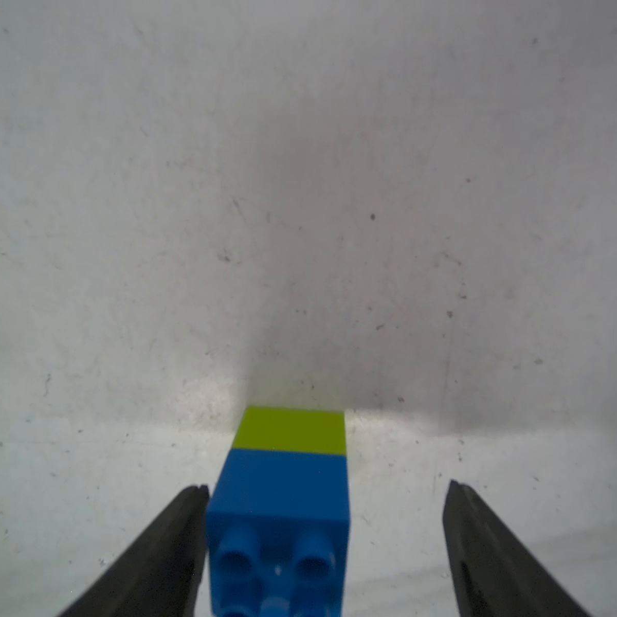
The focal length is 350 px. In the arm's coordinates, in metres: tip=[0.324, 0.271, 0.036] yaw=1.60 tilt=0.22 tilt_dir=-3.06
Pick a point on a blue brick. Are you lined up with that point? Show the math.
Blue brick: at (279, 504)
Going straight down, the gripper lands at: (328, 505)
Gap right in the image ≈ -0.011 m
Gap up in the image ≈ 0.013 m
Image right, in the arm's axes = (cos(yaw), sin(yaw)) = (cos(1.60), sin(1.60)) = (-0.029, 1.000)
Image up, in the arm's axes = (-sin(yaw), cos(yaw)) = (-1.000, -0.029)
Move = gap right × image right + gap up × image up = -0.011 × (-0.029, 1.000) + 0.013 × (-1.000, -0.029) = (-0.013, -0.011) m
Target = tip + move = (0.324, 0.271) + (-0.013, -0.011) = (0.311, 0.260) m
Length of the move = √((-0.013)² + (-0.011)²) = 0.017 m
Lined up (within 0.02 m)? 0.017 < 0.02, so yes
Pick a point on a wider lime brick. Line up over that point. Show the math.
Wider lime brick: at (272, 429)
Going straight down, the gripper lands at: (328, 505)
Gap right in the image ≈ -0.017 m
Gap up in the image ≈ 0.016 m
Image right, in the arm's axes = (cos(yaw), sin(yaw)) = (cos(1.60), sin(1.60)) = (-0.029, 1.000)
Image up, in the arm's axes = (-sin(yaw), cos(yaw)) = (-1.000, -0.029)
Move = gap right × image right + gap up × image up = -0.017 × (-0.029, 1.000) + 0.016 × (-1.000, -0.029) = (-0.016, -0.017) m
Target = tip + move = (0.324, 0.271) + (-0.016, -0.017) = (0.308, 0.254) m
Length of the move = √((-0.016)² + (-0.017)²) = 0.023 m
Already lined up (within 0.02 m)? 0.023 ≥ 0.02, so no
